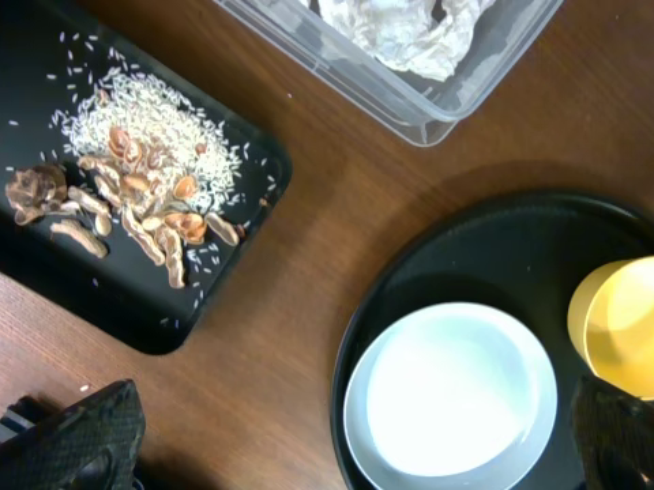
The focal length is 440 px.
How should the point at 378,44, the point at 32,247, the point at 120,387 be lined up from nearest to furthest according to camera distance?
the point at 120,387
the point at 378,44
the point at 32,247

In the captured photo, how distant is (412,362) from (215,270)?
7.19 inches

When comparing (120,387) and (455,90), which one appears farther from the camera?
(455,90)

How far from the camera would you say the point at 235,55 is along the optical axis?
0.353m

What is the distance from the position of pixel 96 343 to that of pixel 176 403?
0.081 metres

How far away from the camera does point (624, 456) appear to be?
7.5 centimetres

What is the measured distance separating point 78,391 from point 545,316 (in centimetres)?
40.2

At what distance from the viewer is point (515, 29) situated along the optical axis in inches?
12.38

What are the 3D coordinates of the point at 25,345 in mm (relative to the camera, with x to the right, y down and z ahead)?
(-240, 80, 370)

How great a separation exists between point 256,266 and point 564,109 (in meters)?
0.295

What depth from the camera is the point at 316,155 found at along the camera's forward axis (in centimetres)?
36.3

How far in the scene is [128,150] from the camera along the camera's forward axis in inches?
13.81

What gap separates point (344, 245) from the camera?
1.217 ft

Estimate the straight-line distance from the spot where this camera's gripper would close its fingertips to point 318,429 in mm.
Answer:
318

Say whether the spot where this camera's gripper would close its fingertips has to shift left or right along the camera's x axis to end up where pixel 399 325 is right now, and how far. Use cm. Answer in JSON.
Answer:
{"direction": "right", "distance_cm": 5.5}

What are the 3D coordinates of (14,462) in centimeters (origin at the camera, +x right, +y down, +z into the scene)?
(-4.4, 3.1, 6.6)

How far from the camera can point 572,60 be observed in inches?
14.26

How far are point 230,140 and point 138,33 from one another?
10.6 cm

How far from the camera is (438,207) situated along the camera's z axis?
37.1cm

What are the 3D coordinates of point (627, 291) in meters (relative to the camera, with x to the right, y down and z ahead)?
(0.267, 0.042, 0.371)

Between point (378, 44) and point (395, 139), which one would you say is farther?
point (395, 139)

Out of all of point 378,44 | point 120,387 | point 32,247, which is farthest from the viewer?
point 32,247

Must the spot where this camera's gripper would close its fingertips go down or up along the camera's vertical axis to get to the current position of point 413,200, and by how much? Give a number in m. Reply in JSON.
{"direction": "up", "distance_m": 0.071}

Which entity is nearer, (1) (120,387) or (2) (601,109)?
(1) (120,387)

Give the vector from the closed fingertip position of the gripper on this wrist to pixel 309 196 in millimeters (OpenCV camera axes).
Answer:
(-20, -74, 271)

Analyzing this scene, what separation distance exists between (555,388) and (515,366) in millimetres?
37

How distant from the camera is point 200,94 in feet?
1.132
